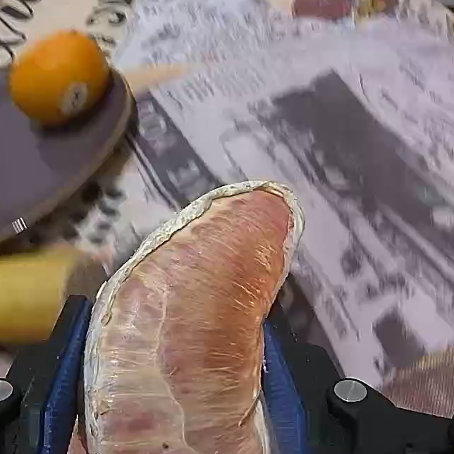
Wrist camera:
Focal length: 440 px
Question: Suppose a half-photo thumbnail must exclude the part of the newspaper-print cloth at 358,131. Which half, left or right, should it show?
Answer: left

Question: Pushing it away from the image centre, which direction does the oranges go: right or left?
Answer: left

